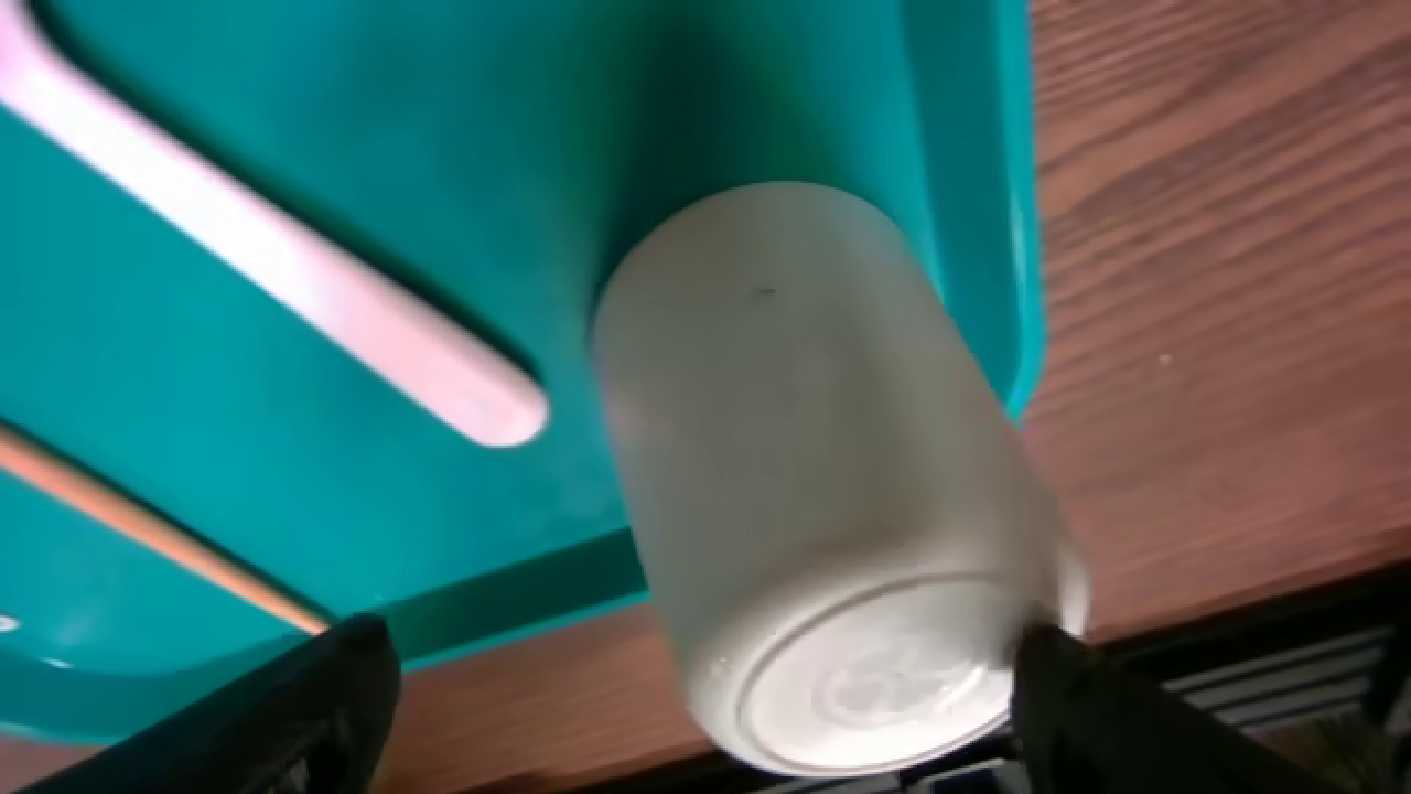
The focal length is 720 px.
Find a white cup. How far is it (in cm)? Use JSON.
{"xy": [854, 548], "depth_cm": 8.6}
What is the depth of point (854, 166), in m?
0.140
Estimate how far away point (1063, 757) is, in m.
0.083
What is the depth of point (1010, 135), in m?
0.124
